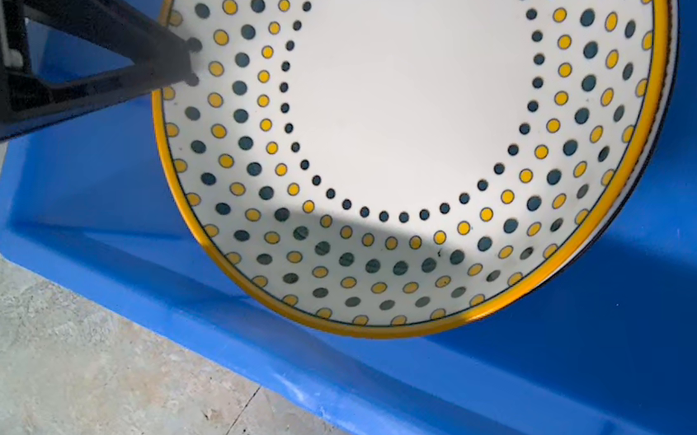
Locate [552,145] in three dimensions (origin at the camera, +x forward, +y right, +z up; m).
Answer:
(0.207, 0.080, 0.026)

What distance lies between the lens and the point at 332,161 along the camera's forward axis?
0.820 ft

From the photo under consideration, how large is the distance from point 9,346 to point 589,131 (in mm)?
397

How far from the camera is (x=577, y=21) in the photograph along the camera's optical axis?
20.6 centimetres

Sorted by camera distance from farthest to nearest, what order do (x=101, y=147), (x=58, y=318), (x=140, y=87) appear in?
(x=58, y=318)
(x=101, y=147)
(x=140, y=87)

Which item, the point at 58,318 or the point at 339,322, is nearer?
the point at 339,322

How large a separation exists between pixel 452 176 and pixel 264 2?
117 mm

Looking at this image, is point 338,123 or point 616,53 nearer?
point 616,53

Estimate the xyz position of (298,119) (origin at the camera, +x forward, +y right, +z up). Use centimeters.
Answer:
(25.9, -1.9, 4.0)

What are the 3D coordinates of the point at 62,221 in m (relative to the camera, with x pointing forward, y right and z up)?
(0.277, -0.121, -0.003)

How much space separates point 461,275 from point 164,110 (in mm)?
141

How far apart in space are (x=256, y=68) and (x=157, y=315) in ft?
0.38

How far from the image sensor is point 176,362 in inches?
13.50

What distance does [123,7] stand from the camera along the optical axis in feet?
0.78

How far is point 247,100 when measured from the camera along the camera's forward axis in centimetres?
26.9

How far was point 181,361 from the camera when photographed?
34.1 cm

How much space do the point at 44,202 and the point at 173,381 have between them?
122 mm

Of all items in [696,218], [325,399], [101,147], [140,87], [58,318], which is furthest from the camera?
[58,318]

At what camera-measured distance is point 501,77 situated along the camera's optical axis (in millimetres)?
220

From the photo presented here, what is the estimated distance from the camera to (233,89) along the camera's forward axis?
270 millimetres

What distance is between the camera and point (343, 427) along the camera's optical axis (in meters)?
0.17

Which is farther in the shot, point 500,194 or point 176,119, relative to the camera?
point 176,119

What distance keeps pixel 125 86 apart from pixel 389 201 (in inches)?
4.28
